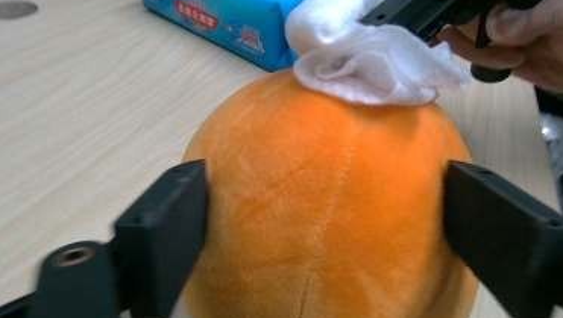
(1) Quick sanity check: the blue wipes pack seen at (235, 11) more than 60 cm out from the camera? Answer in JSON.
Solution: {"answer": false}
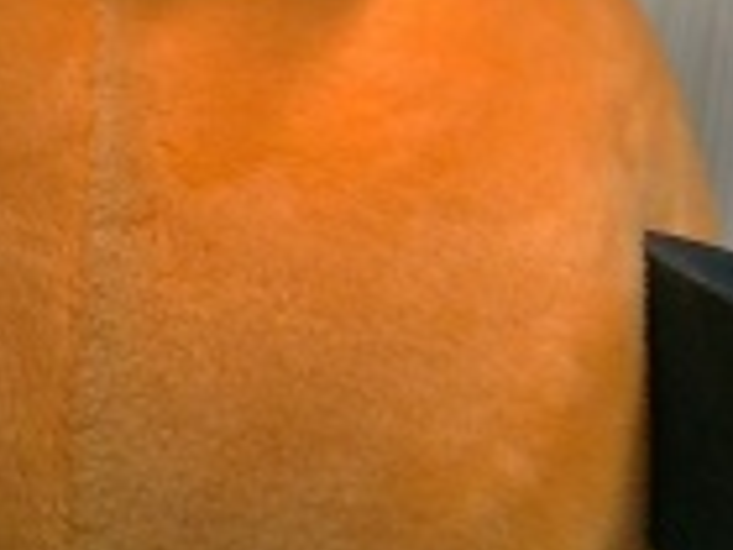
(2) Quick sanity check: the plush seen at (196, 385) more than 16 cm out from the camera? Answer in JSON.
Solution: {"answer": false}
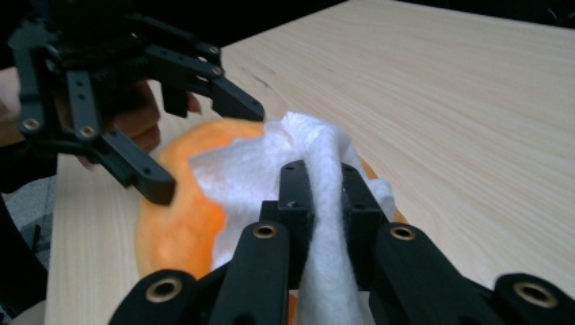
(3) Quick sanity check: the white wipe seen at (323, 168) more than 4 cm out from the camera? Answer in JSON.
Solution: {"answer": true}
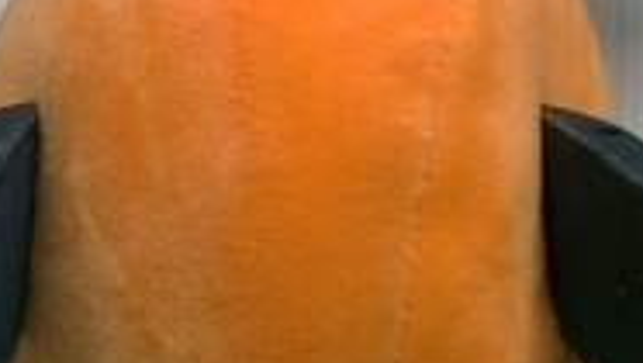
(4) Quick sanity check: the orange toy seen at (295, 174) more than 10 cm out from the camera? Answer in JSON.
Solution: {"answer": false}
